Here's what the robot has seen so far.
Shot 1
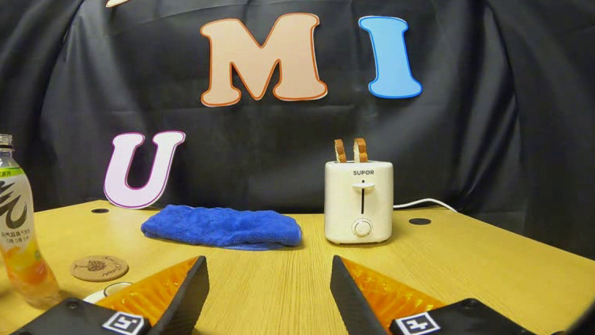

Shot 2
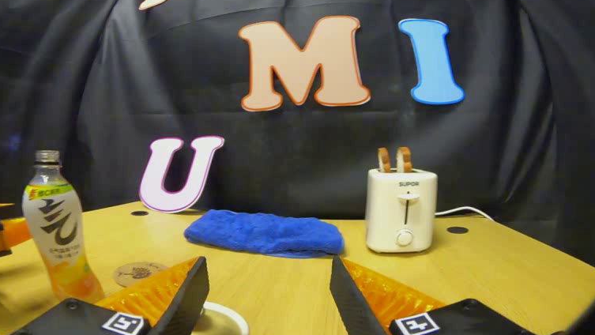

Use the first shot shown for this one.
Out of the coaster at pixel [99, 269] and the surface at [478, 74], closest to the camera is the coaster at pixel [99, 269].
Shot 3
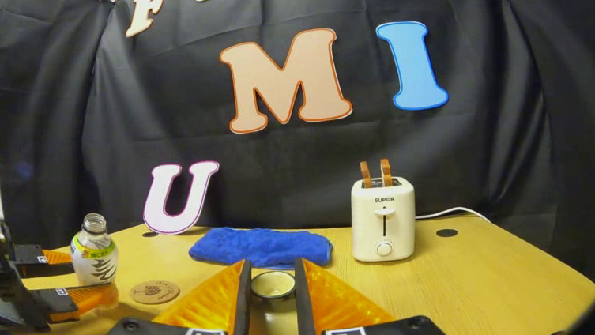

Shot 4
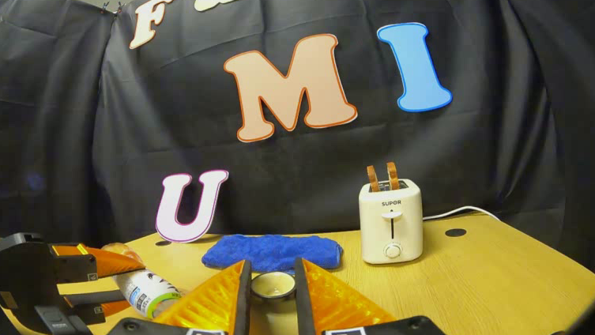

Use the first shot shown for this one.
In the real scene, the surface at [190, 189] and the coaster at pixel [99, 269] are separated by 469 millimeters, point to point.
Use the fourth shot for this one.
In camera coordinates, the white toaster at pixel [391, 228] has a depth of 456 millimeters.
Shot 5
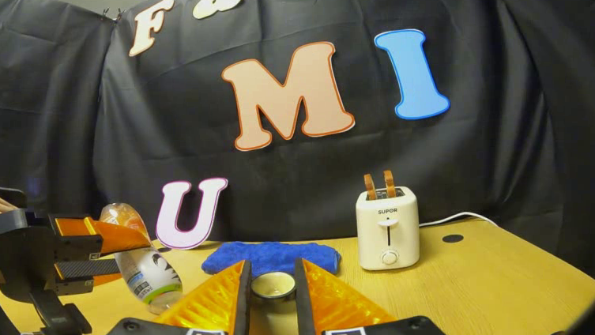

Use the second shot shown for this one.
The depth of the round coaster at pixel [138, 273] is 324 millimeters.
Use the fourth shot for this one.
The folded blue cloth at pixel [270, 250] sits 578 millimeters from the camera.
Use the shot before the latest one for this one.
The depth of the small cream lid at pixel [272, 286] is 130 millimeters.
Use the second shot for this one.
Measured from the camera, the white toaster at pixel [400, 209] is 426 millimeters away.
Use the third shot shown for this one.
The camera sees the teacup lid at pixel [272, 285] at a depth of 130 millimeters.
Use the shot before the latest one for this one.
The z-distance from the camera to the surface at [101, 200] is 933 millimeters.
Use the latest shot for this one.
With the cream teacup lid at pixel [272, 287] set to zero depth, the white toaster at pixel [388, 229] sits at 329 millimeters.
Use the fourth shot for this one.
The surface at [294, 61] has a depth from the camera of 734 millimeters.
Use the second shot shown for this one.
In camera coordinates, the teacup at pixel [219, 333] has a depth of 210 millimeters.
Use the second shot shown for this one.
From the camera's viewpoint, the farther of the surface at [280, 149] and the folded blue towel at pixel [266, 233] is the surface at [280, 149].
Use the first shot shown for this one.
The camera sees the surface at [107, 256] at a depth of 327 millimeters.
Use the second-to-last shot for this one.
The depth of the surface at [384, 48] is 669 millimeters.
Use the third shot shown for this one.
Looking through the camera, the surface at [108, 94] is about 878 millimeters away.
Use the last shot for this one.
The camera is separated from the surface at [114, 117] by 926 millimeters.
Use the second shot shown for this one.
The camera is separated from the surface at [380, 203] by 448 millimeters.
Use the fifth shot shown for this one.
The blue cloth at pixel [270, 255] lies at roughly 593 millimeters from the camera.
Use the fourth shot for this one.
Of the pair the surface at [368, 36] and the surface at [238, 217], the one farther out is the surface at [238, 217].
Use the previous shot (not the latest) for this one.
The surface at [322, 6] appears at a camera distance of 704 millimeters.
